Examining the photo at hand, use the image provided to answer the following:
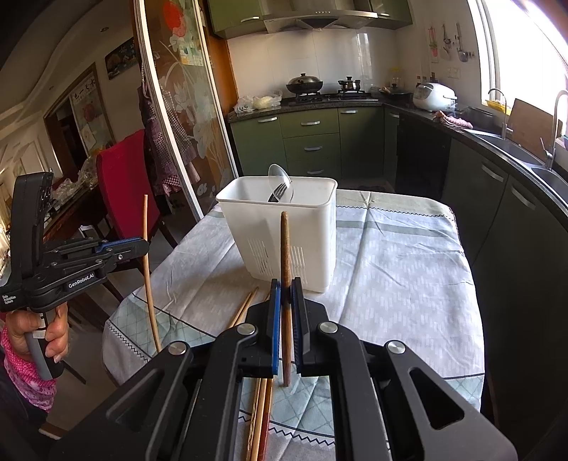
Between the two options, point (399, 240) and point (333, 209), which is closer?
point (333, 209)

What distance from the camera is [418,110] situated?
1078 millimetres

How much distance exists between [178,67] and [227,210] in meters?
1.150

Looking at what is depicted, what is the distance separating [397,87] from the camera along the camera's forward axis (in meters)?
1.441

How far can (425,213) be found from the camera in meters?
0.410

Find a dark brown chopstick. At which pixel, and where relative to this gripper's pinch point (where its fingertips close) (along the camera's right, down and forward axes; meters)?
[284, 255], offset (0.001, -0.023, 0.007)

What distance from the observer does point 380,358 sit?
6.2cm

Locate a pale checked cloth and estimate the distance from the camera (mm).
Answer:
[401,266], 320 mm

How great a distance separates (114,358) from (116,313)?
0.352ft

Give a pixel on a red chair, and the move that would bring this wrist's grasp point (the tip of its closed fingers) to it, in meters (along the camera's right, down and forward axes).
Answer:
(124,177), offset (-0.780, -0.319, 0.719)

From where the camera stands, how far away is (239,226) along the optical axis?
0.279 meters

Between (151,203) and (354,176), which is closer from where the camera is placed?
(151,203)

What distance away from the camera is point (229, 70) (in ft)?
5.402

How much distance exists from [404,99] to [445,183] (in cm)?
103.1

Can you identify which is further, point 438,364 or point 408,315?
point 408,315

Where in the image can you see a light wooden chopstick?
(147, 269)

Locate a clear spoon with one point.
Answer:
(280,181)

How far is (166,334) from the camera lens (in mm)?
288

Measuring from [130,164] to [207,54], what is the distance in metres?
1.019

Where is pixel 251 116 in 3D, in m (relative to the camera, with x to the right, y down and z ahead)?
(-0.239, -0.932, 1.547)

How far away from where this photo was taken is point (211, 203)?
124.7 cm

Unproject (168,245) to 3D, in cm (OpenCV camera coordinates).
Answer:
(-97.2, 9.7, 170.2)

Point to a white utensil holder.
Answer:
(280,231)
